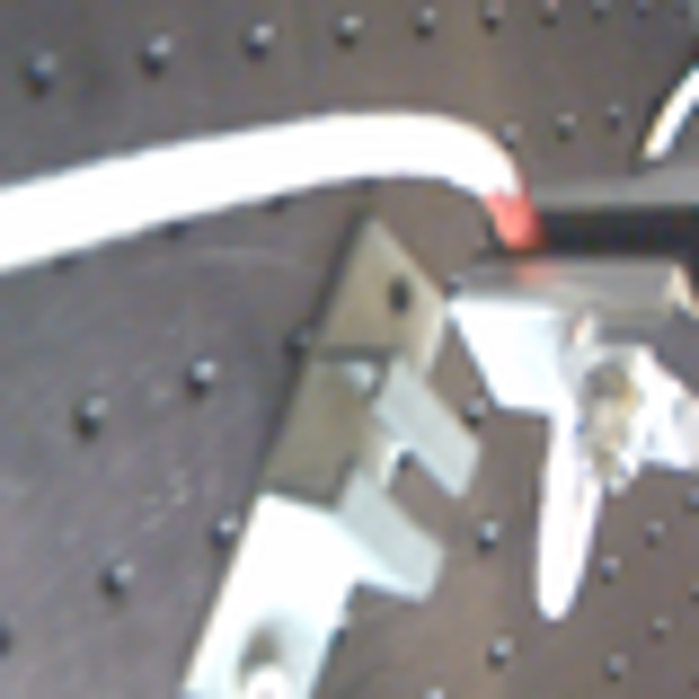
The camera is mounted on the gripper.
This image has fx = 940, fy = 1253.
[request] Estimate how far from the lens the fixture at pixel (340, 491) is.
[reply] 181 millimetres
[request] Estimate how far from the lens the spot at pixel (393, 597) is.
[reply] 227 millimetres
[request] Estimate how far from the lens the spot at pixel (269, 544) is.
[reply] 200 millimetres
